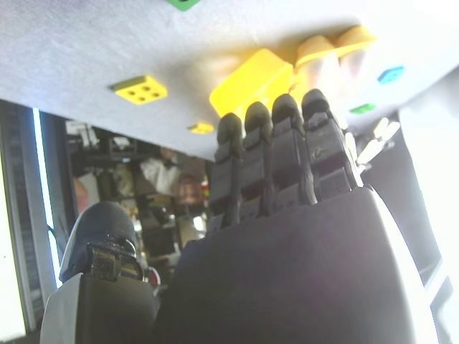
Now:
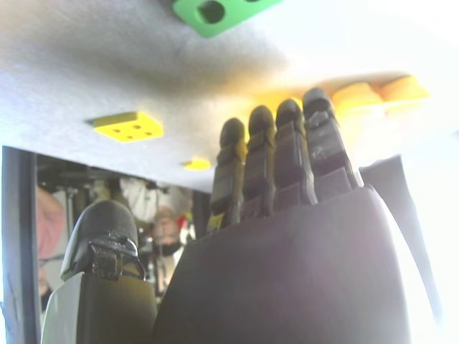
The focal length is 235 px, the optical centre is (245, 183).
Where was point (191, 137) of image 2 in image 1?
[191, 99]
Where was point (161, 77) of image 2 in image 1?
[159, 44]
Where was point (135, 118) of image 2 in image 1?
[145, 80]
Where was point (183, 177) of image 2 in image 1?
[192, 143]
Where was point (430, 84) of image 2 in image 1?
[385, 31]
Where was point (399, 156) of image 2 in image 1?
[395, 113]
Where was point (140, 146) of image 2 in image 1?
[151, 110]
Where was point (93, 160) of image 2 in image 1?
[116, 125]
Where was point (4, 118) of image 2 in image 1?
[52, 87]
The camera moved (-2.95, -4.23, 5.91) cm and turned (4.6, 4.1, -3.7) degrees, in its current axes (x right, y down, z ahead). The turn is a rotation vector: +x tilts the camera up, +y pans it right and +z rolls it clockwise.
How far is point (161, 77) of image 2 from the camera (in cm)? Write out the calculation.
In image 1: (159, 44)
Lens distortion: small
Without the rotation = (159, 44) rotated by (-4.6, -4.1, 3.7) degrees = (152, 59)
Shift in y = 59 − 77 = -18 px
Pixels from centre = 59 − 183 = -124 px
Depth = (focal length × move down − pixels from centre × move ahead) / shift = (235 × (-4.23) − (-124) × 5.91) / (-18) = (-994.05 − (-732.84)) / (-18) = -261.21 / (-18) = 14.5 cm
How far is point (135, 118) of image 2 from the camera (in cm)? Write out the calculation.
In image 1: (145, 80)
Lens distortion: small
Without the rotation = (145, 80) rotated by (-4.6, -4.1, 3.7) degrees = (135, 92)
Shift in y = 92 − 118 = -26 px
Pixels from centre = 92 − 183 = -91 px
Depth = (focal length × move down − pixels from centre × move ahead) / shift = (235 × (-4.23) − (-91) × 5.91) / (-26) = (-994.05 − (-537.81)) / (-26) = -456.24 / (-26) = 17.5 cm
